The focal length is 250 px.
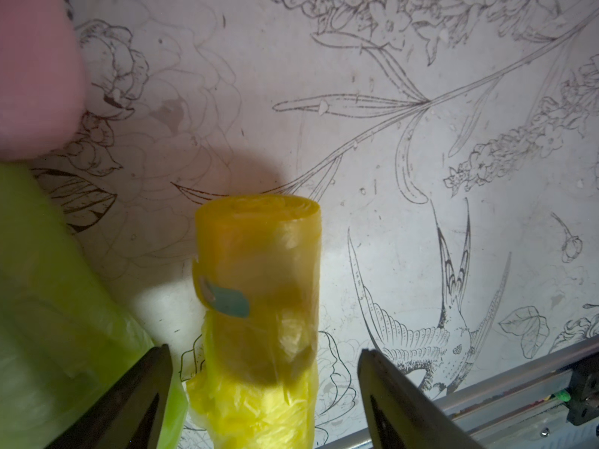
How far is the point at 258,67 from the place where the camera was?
4.20 inches

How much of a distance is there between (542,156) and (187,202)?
0.711ft

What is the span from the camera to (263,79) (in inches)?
4.28

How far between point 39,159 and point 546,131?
0.881 ft

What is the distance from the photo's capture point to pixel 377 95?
5.10 inches

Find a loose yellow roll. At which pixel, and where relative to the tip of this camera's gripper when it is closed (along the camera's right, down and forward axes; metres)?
(257, 272), offset (-0.002, -0.034, -0.010)

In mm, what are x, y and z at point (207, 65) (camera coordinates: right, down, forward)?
(-38, -62, 100)

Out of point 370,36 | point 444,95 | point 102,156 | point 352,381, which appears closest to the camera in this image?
point 102,156

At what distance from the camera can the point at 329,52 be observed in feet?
0.379

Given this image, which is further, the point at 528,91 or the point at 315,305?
the point at 528,91

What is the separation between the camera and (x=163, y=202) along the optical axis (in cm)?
10.8

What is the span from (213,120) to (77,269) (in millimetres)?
77

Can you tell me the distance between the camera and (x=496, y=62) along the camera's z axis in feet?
0.484

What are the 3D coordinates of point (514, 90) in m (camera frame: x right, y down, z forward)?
(0.118, -0.070, 0.157)

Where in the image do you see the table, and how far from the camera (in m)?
(425, 155), 0.150 m

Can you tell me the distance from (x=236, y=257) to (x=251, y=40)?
0.085m

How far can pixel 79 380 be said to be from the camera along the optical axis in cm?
7.5

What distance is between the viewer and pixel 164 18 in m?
0.090

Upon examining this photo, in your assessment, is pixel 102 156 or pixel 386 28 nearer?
pixel 102 156
